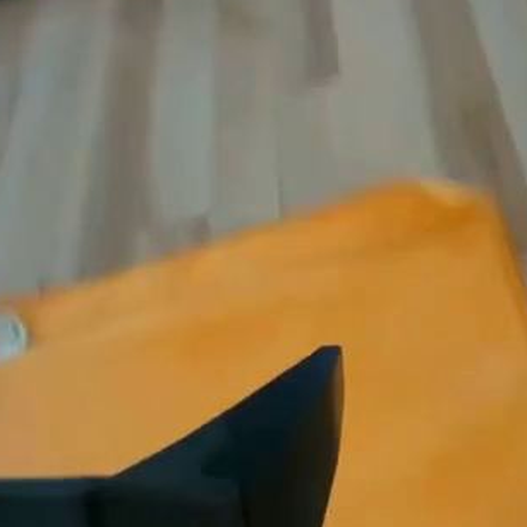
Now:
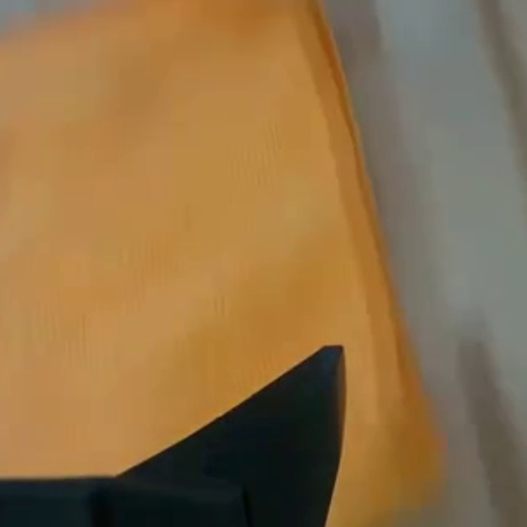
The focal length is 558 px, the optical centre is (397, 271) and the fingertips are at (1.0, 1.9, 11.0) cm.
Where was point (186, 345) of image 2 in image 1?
[418, 478]
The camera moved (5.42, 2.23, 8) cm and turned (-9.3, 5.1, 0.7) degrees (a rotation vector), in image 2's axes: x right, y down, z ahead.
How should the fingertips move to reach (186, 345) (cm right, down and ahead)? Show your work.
In image 1: (418, 478)
Lens distortion: small
With the camera's turn undone = (418, 478) rotated by (9.3, -5.1, -0.7) degrees = (370, 380)
Parallax in x = 370 − 186 = 184 px
Pixels from centre = 370 − 397 = -27 px
Depth = (focal length × move right − pixels from centre × move ahead) / parallax = (558 × 5.42 − (-27) × 8) / 184 = (3024.36 − (-216)) / 184 = 3240.36 / 184 = 17.6 cm
Right of the camera = (x − centre x) × depth / focal length = (186 − 397) × 17.6 / 558 = -6.7 cm
Down from the camera = (y − centre y) × depth / focal length = (345 − 271) × 17.6 / 558 = 2.3 cm
From the fingertips = (right, down, depth) − fingertips = (-6.7, 2.3, 17.6) − (1.0, 1.9, 11.0) = (-7.7, 0.4, 6.6) cm
Between the fingers? no
